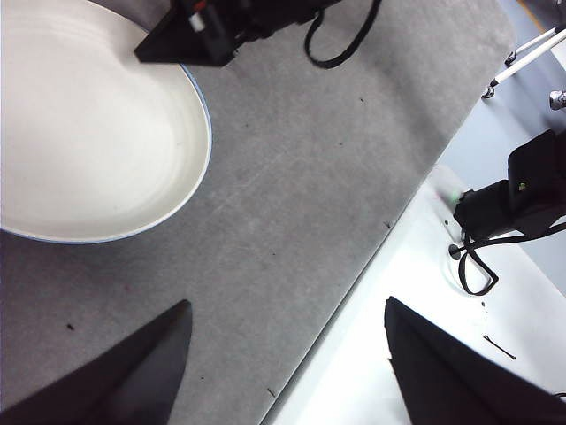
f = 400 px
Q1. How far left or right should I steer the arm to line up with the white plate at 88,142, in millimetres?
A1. 152mm left

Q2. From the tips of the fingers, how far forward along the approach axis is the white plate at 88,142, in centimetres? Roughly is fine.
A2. 20cm

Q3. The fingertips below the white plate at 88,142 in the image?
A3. yes

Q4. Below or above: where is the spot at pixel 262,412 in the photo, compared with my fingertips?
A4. below

